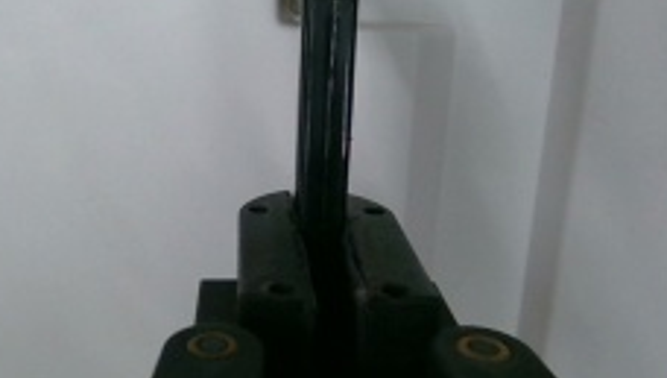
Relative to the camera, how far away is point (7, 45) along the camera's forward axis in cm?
17.5

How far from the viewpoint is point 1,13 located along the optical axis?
0.566 ft

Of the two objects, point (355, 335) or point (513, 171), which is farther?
point (513, 171)

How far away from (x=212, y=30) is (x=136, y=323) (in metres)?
0.095

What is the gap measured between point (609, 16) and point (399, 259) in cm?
12.7

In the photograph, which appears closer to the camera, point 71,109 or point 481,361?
point 481,361

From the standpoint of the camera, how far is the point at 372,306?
77 millimetres

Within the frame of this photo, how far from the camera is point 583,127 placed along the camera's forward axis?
0.622ft

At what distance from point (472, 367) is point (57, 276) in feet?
0.519

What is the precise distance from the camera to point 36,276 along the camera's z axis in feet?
0.628

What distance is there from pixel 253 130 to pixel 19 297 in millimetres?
94

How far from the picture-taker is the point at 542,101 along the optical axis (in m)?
0.187

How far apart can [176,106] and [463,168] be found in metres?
0.085

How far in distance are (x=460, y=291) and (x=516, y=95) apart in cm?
6.0

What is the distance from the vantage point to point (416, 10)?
179 mm

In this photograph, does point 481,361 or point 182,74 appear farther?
point 182,74

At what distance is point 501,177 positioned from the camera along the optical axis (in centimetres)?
19.2

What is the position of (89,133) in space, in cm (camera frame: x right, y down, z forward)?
(-7.3, -1.7, 18.2)

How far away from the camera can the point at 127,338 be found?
0.198 m

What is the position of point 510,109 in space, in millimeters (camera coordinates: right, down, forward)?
(49, -22, 187)

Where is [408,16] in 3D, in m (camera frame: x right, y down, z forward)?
(0.020, -0.047, 0.180)
